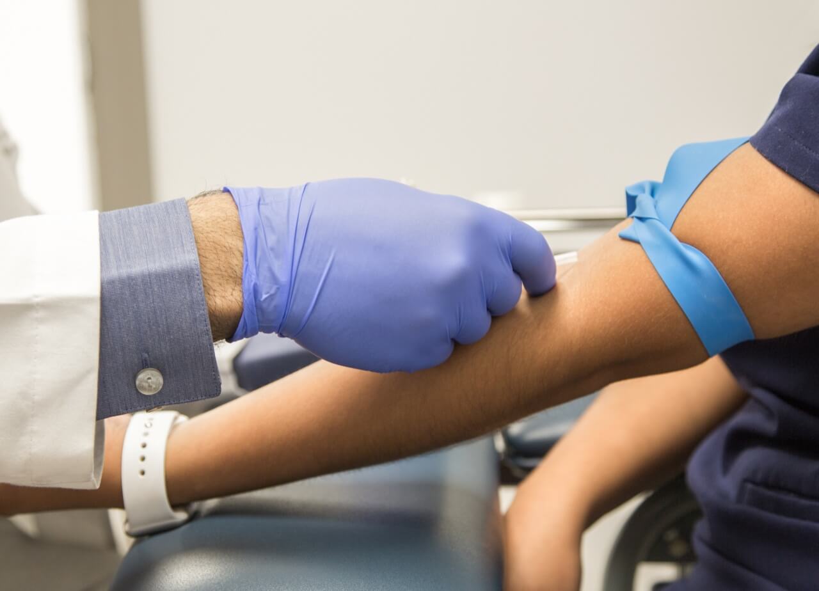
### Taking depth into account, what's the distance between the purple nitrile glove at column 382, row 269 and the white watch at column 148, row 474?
roughly 16.3 cm

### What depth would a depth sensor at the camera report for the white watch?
I'd say 47.7 cm.

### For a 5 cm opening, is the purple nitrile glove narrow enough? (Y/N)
N.

